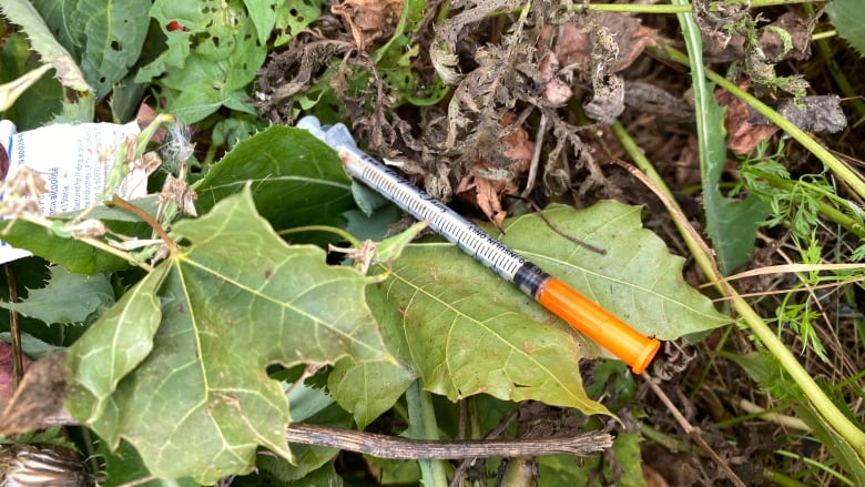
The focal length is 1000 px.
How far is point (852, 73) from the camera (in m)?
0.336
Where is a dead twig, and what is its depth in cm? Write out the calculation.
Location: (445, 447)
Edge pixels: (285, 438), (609, 447)
Size in pixels = sqrt((609 - 285)^2 + (447 - 438)^2) = 324 px
Physical size: about 9.0 cm
Distance from the camera = focal length * physical size / size in pixels = 1000 * 9.0 / 324 = 27.8 cm
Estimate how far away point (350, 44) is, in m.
0.301
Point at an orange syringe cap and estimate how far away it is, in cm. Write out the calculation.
Location: (598, 324)
Edge pixels: (540, 286), (651, 359)
Size in pixels = sqrt((651 - 540)^2 + (359 - 286)^2) = 133 px
Physical size: about 3.7 cm
Distance from the camera = focal length * physical size / size in pixels = 1000 * 3.7 / 133 = 27.8 cm
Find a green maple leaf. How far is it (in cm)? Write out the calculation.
Location: (516, 328)
Edge pixels: (336, 368), (682, 262)
Size in pixels = sqrt((682 - 336)^2 + (368 - 262)^2) = 362 px
Physical size: about 10.4 cm
Distance from the camera = focal length * physical size / size in pixels = 1000 * 10.4 / 362 = 28.7 cm
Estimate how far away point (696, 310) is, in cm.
28.5
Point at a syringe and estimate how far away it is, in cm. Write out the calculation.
Location: (490, 250)
Edge pixels: (301, 120), (650, 359)
Size in pixels = sqrt((650 - 301)^2 + (359 - 120)^2) = 423 px
Physical size: about 12.5 cm
Distance from the camera = focal length * physical size / size in pixels = 1000 * 12.5 / 423 = 29.6 cm
